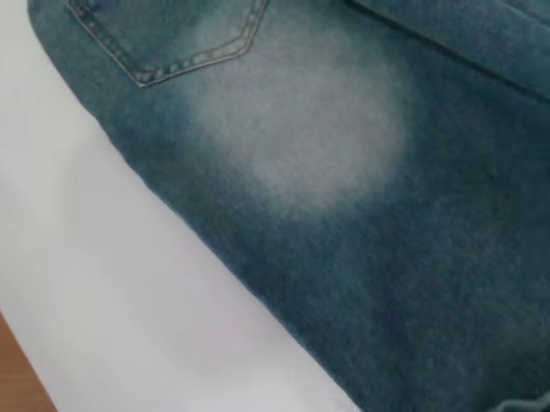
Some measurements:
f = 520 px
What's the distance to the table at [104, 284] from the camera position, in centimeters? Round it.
24 cm.

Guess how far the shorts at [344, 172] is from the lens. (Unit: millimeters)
Close to 208 mm.

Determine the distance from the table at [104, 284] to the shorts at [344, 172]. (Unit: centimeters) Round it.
They're about 12 cm apart.

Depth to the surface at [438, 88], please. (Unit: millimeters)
The surface at [438, 88] sits about 204 mm away.

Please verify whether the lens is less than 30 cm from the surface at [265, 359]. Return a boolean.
true

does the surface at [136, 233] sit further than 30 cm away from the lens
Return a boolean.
false

